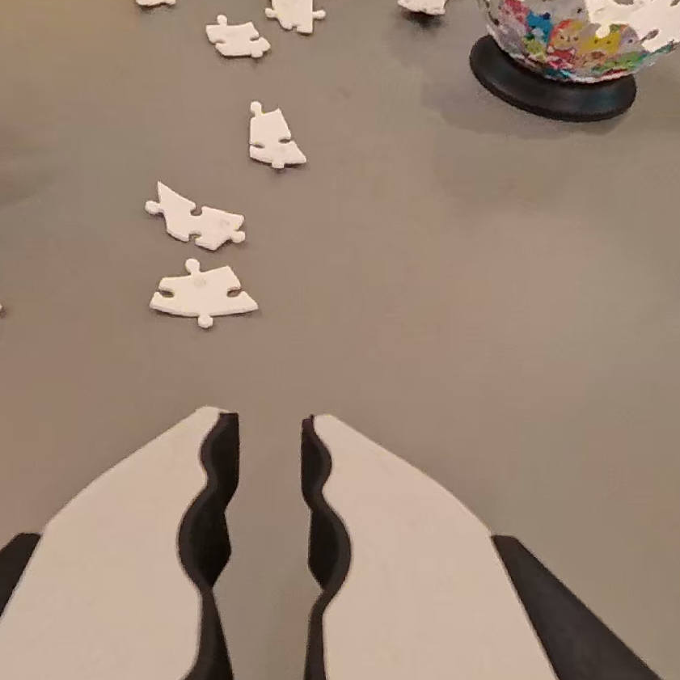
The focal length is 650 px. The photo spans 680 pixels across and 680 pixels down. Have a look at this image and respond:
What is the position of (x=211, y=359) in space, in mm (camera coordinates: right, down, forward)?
(-49, 9, 239)

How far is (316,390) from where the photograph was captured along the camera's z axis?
23.7cm

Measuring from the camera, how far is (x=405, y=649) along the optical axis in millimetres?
72

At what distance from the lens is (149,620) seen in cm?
7.2

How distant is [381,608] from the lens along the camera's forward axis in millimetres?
78

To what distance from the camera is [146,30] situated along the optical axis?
38.2 cm

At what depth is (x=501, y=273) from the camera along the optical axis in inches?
11.65

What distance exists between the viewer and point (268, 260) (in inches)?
10.96

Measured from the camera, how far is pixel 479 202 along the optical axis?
1.070 feet

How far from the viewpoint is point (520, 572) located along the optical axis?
0.284 feet
